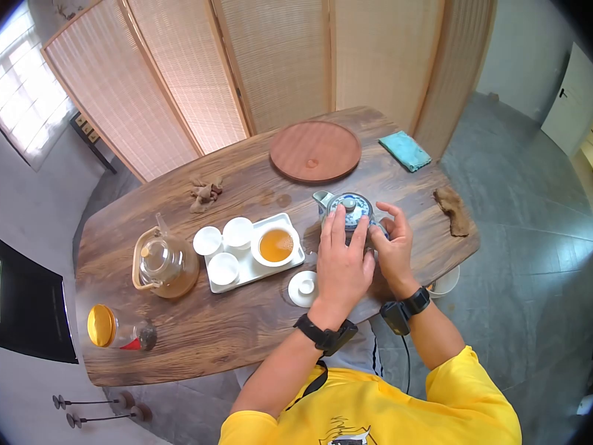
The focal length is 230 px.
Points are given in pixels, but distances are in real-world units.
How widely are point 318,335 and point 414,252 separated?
0.933ft

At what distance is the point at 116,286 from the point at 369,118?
92.5 centimetres

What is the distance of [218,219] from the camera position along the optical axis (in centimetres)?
53.4

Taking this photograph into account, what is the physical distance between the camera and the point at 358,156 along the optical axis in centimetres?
57.6

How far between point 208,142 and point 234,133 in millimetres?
282

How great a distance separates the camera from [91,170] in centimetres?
151.3

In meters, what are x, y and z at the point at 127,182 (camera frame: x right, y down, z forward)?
(-1.644, -0.415, 1.763)

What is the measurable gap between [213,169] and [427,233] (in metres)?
0.594

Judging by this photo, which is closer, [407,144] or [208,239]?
[208,239]

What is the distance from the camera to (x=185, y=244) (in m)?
0.443

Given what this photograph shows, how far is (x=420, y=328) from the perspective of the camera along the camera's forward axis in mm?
327

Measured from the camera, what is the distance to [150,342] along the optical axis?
1.232 ft

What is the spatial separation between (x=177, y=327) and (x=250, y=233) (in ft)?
0.883

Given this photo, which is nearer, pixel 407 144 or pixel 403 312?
pixel 403 312

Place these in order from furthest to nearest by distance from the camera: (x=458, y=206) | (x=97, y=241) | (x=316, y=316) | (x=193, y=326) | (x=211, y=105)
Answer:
(x=211, y=105)
(x=97, y=241)
(x=458, y=206)
(x=193, y=326)
(x=316, y=316)

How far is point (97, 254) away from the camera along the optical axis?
516 millimetres

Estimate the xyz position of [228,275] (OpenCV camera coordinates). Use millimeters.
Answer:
(-131, 101, 416)

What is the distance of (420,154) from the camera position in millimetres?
569

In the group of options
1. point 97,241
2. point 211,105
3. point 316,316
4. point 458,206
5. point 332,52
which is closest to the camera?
point 316,316

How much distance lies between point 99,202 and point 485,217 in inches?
129.98

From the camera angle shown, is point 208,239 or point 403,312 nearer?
point 403,312

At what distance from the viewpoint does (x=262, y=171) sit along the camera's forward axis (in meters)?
0.593

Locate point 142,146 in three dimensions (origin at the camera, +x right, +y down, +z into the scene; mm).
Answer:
(-995, -504, 1173)
